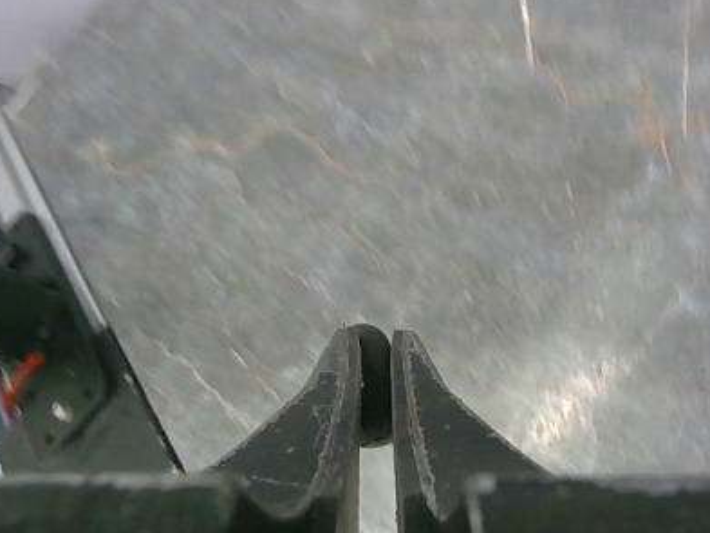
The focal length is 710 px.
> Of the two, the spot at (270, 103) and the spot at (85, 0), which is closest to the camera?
spot at (270, 103)
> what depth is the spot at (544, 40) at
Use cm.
36.5
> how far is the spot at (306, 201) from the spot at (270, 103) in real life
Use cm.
8.5
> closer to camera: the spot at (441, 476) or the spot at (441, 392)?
spot at (441, 476)
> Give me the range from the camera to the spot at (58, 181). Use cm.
56.2
